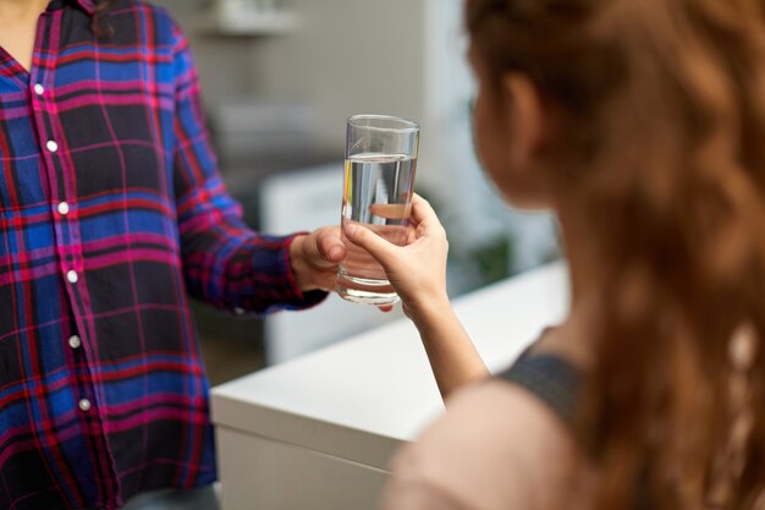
the glass of water at (375, 198) measured length:
14.3 centimeters
width across the glass of water at (375, 198):
5.0 centimeters
depth reading for the glass of water at (375, 198):
110.1 centimeters
